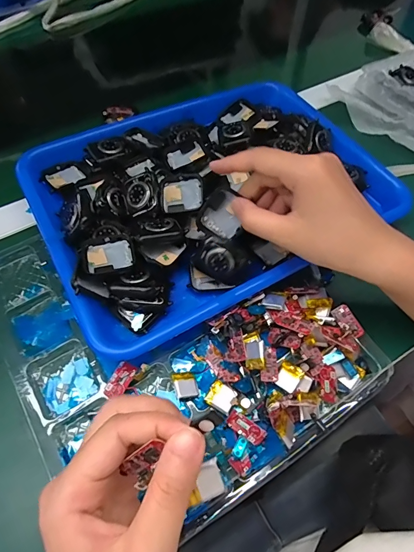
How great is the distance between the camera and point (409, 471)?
0.332m

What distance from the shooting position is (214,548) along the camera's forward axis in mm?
402

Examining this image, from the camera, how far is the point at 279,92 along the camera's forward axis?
1.432 ft

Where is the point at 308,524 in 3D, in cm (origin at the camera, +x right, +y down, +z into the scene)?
(10.3, 25.1, 36.6)

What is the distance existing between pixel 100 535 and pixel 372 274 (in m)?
0.218

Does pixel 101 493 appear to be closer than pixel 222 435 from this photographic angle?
Yes

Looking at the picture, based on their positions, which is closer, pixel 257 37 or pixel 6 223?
pixel 6 223

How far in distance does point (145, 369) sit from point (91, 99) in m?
1.020

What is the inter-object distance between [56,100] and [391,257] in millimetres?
1080

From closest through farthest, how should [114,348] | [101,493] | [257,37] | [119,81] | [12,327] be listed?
[101,493]
[114,348]
[12,327]
[119,81]
[257,37]

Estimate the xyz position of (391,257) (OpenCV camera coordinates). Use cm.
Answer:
(12.6, -1.2, 24.6)

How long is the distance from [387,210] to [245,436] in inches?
9.82

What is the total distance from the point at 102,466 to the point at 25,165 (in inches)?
11.73

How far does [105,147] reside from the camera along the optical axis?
360 millimetres

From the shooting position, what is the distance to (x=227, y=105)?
42.9 centimetres

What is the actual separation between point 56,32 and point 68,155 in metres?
0.323

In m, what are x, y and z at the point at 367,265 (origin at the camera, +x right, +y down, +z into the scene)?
(0.111, -0.007, 0.250)

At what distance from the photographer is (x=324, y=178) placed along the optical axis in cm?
23.6

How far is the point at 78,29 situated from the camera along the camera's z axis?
564 mm

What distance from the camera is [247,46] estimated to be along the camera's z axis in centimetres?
121.6

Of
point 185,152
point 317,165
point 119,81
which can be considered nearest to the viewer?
point 317,165

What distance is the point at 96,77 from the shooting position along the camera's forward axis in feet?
2.717

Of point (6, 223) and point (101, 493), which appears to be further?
point (6, 223)
